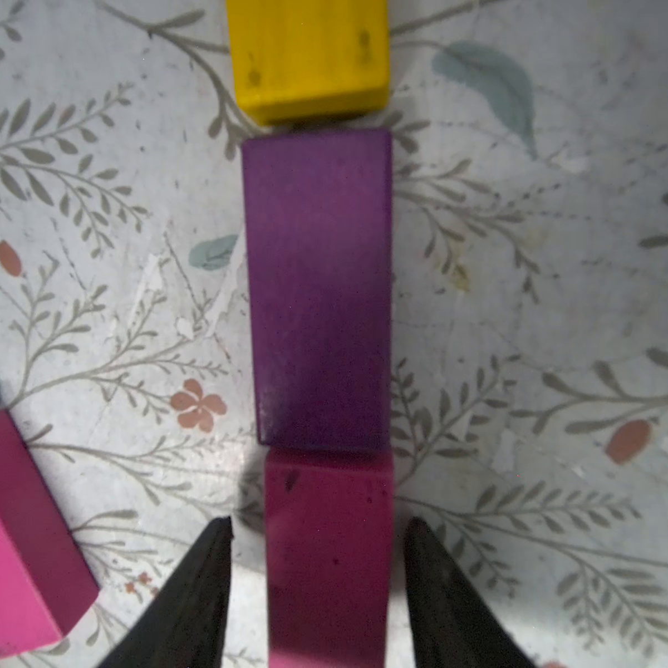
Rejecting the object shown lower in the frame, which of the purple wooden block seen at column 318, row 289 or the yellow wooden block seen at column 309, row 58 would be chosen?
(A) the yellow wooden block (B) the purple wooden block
A

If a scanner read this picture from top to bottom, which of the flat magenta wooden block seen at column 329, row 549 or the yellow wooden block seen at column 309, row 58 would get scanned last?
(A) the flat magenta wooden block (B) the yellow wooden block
A

